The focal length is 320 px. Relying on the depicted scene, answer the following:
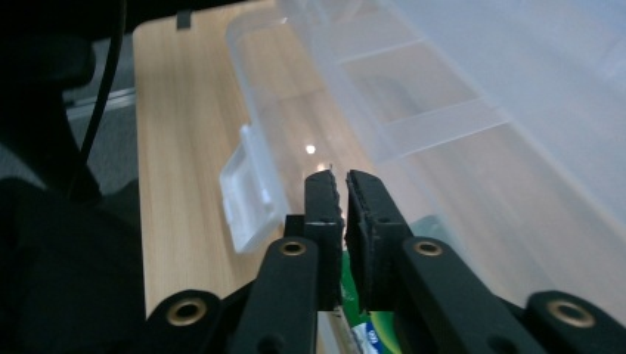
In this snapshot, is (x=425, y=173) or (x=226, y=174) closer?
(x=226, y=174)

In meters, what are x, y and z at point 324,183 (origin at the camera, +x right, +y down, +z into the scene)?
(0.004, 0.002, 0.114)

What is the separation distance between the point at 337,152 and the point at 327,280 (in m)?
0.237

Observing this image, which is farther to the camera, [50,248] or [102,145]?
[102,145]

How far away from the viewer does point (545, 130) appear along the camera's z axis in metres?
0.327

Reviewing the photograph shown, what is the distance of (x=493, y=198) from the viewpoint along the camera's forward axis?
0.935 feet

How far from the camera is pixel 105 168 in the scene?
42.95 inches

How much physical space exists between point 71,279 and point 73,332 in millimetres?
41

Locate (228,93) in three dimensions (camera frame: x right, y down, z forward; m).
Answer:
(-0.099, -0.098, 0.378)

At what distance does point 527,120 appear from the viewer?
334 millimetres

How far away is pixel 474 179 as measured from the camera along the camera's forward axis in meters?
0.297

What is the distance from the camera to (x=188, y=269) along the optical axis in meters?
0.256

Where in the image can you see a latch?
(247,192)

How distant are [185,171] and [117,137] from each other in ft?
3.452

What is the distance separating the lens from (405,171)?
0.983ft

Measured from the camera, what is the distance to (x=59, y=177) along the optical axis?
462 millimetres

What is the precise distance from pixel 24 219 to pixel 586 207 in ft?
1.592

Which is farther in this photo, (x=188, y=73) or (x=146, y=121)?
(x=188, y=73)
